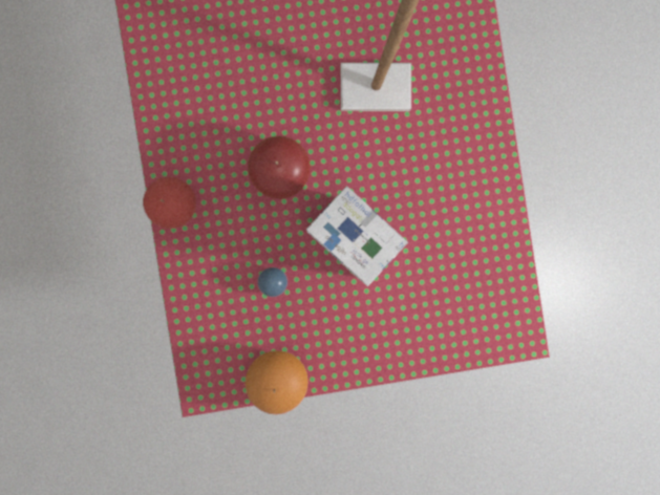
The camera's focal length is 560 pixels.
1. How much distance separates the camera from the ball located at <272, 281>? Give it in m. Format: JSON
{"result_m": 0.722}
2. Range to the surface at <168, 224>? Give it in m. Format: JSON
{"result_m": 0.710}
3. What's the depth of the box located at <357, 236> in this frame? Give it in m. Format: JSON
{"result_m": 0.606}
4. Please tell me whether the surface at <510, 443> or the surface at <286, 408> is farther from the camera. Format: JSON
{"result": "surface at <510, 443>"}
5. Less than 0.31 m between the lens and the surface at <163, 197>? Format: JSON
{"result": false}
